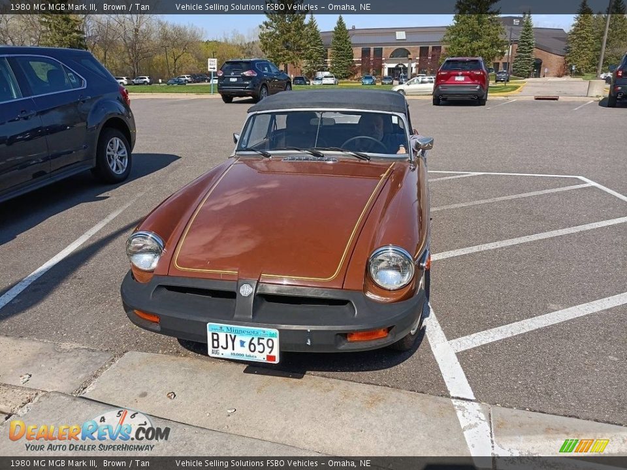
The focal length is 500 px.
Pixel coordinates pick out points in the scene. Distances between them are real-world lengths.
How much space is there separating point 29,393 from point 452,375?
2368 mm

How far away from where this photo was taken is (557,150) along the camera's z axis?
952 cm

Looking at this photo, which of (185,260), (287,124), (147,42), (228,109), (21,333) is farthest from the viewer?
(147,42)

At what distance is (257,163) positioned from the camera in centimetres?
405

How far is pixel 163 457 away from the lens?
2.30 m

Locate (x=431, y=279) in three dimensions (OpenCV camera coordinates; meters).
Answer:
(0.97, 0.37, 4.08)

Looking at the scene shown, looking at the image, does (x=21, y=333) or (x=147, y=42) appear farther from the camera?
(x=147, y=42)

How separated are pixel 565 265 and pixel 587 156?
556 centimetres

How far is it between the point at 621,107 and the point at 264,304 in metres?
18.6

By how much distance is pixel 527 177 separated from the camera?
741 centimetres

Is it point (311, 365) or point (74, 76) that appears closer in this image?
point (311, 365)

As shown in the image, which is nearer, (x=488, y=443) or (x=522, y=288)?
(x=488, y=443)

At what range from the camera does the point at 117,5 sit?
48531 millimetres

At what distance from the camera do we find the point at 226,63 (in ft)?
62.8

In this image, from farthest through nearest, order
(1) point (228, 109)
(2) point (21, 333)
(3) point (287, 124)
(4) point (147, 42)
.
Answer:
(4) point (147, 42) > (1) point (228, 109) > (3) point (287, 124) > (2) point (21, 333)

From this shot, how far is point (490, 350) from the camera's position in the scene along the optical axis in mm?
3086

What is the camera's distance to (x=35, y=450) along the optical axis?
2.35m

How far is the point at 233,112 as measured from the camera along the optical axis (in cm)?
1658

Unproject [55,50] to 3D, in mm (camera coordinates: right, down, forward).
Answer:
(-3255, -2325, 6250)

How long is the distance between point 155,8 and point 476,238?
2174 inches

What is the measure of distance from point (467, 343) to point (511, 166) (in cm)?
585

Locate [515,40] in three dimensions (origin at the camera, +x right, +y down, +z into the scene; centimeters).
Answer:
(2993, -2887, 7344)

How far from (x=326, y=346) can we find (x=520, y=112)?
51.5 ft
